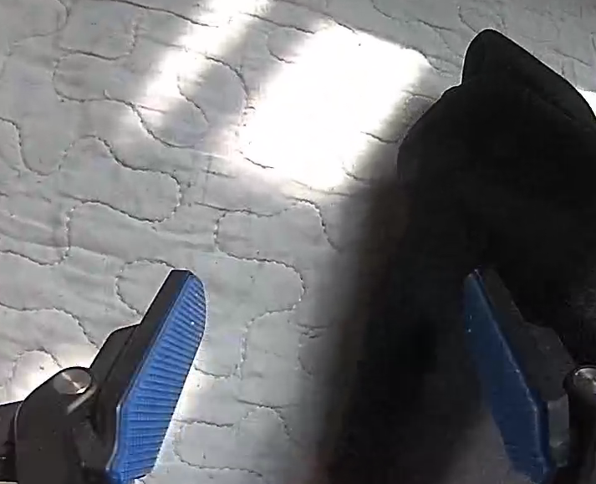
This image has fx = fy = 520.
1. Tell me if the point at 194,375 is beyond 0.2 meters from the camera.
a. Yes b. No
b
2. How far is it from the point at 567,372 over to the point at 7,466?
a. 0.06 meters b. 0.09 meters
b
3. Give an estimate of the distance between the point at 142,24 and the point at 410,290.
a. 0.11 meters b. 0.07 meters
a
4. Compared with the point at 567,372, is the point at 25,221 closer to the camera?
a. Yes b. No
b
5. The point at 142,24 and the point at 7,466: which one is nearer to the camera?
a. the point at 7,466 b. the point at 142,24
a
